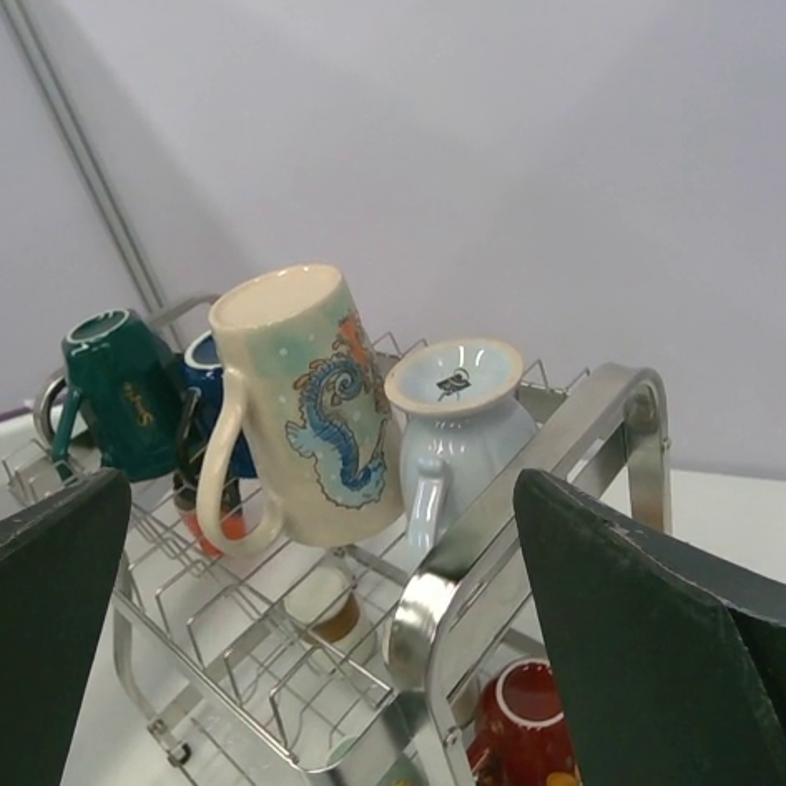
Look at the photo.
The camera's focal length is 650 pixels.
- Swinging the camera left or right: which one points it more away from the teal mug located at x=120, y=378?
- Right.
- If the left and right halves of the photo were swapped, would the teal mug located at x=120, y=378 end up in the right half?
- Yes.
